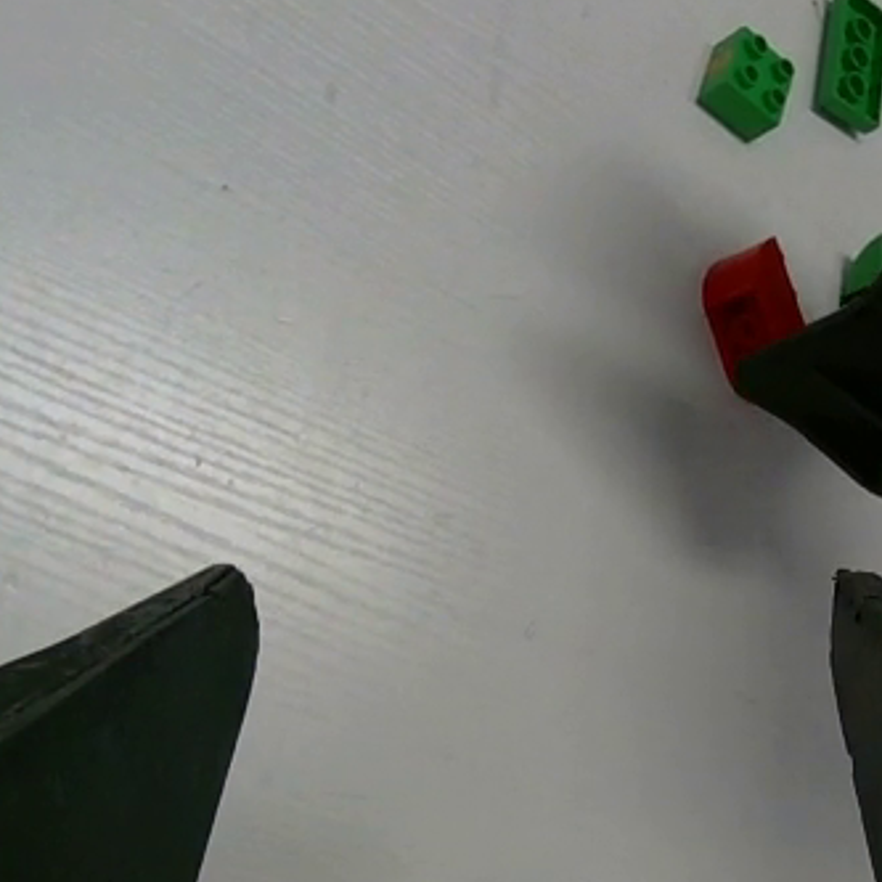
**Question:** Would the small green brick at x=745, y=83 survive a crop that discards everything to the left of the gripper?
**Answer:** Yes

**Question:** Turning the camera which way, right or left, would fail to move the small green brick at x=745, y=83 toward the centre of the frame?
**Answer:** Left

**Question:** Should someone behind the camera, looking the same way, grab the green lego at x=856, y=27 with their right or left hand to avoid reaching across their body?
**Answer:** Right

